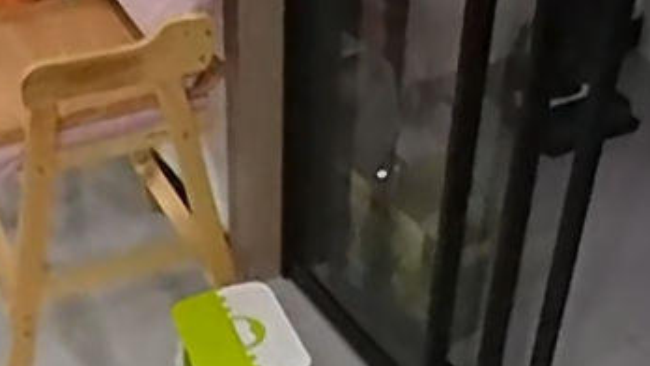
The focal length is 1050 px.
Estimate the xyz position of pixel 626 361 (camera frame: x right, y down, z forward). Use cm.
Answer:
(58.3, 34.5, 200.9)

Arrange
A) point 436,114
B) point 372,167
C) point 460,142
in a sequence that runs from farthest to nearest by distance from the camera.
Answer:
point 436,114 > point 372,167 > point 460,142

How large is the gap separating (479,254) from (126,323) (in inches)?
31.17

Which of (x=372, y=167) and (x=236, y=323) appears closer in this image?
(x=236, y=323)

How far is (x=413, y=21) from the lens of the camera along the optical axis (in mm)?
1949

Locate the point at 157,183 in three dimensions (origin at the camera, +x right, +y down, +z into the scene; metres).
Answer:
(-0.343, 0.002, 2.190)

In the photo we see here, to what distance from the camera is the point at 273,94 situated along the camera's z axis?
1964mm

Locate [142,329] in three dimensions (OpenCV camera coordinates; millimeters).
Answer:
(-369, 297, 2154)

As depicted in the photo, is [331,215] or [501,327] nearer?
[501,327]

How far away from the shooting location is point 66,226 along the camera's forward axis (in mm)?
2539

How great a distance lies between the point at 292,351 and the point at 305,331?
1.009 feet

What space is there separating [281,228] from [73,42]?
1.677ft

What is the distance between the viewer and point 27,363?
1.83m

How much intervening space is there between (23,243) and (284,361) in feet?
1.54

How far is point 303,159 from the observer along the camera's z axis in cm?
210.1

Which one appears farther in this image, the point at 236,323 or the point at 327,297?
the point at 327,297

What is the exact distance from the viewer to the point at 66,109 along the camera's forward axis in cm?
160.9

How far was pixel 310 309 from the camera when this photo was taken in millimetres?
2041

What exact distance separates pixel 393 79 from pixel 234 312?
0.59 meters

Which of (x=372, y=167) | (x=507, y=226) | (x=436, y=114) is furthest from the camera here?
(x=436, y=114)

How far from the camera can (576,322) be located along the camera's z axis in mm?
1994

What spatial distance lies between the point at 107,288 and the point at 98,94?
24.45 inches

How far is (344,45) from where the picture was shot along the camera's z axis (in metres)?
2.00
